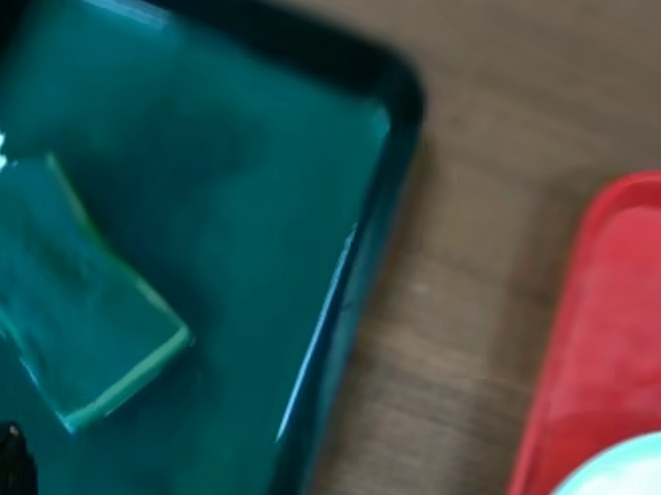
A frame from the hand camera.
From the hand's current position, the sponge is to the left.
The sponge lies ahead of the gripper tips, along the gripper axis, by 12 centimetres.
